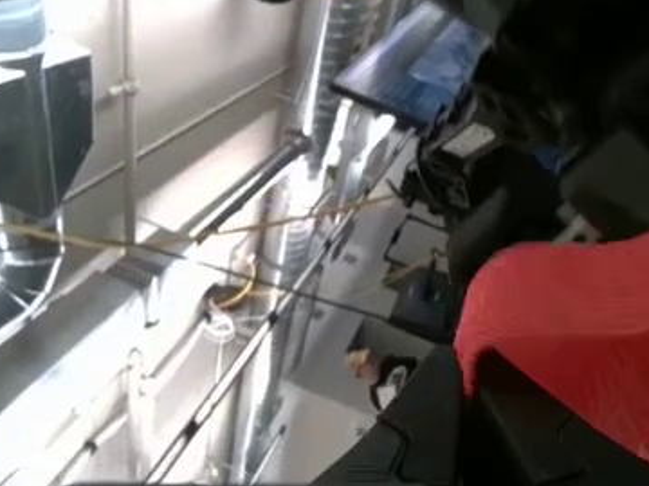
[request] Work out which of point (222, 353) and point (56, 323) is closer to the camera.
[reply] Point (56, 323)
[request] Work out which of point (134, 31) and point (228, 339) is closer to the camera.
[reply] Point (134, 31)
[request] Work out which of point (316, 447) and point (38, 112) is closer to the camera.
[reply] Point (38, 112)
